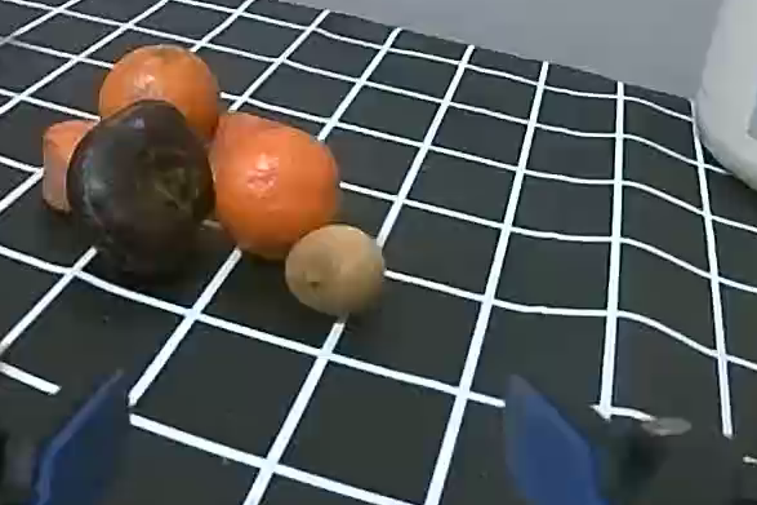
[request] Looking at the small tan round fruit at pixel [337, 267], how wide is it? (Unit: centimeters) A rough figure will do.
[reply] roughly 3cm
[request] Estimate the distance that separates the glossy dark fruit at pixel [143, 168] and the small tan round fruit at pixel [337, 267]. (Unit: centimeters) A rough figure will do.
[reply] roughly 6cm
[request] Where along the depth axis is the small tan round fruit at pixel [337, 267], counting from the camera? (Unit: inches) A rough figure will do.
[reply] roughly 10in
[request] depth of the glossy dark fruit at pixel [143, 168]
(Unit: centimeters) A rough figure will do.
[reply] roughly 27cm
